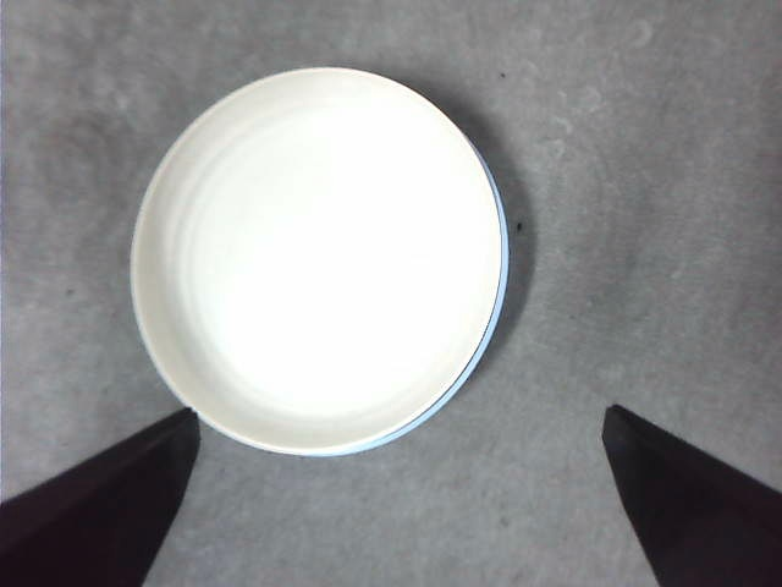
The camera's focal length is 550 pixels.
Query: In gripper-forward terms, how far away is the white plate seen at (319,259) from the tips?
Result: 19.9 cm.
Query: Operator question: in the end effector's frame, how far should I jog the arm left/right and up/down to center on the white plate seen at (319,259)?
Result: 4.8 cm to the left; 2.6 cm down.
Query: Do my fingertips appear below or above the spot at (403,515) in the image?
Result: Above.
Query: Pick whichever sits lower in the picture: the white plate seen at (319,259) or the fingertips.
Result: The fingertips.
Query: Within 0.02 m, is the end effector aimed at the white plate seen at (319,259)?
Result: No
